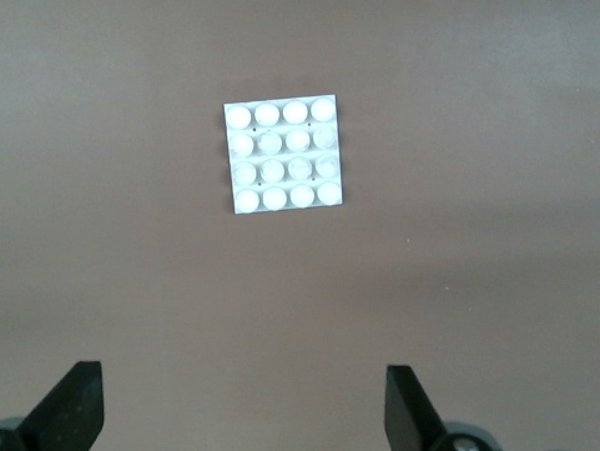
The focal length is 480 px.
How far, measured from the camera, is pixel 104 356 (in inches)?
23.28

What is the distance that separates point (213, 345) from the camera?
599 millimetres

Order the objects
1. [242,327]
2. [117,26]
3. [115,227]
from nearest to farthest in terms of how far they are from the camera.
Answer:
1. [117,26]
2. [115,227]
3. [242,327]

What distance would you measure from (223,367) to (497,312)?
1.140 ft

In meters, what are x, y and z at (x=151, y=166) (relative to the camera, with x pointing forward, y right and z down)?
(0.550, -0.172, -0.068)

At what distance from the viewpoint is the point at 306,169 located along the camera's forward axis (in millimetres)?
551

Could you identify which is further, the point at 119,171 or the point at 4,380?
the point at 4,380

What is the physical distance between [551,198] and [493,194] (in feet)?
0.24

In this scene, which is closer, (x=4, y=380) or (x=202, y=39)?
(x=202, y=39)

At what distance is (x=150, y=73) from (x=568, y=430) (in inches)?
27.25

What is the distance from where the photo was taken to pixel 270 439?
630 millimetres

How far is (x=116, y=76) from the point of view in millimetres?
526

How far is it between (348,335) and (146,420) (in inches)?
10.89

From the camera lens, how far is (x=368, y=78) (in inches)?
21.60

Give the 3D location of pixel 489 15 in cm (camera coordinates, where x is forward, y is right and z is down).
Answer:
(54.4, 21.6, -23.9)

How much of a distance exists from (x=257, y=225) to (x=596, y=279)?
429mm

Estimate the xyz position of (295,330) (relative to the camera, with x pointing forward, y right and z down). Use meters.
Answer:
(0.603, -0.007, 0.129)

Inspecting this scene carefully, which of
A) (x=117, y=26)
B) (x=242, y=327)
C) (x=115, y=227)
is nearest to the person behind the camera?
(x=117, y=26)

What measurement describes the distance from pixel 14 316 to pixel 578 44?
741 mm

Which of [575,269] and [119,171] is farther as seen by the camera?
[575,269]

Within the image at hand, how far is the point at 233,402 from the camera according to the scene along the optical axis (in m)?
0.62

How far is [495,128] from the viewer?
22.48 inches

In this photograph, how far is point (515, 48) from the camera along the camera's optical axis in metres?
0.55
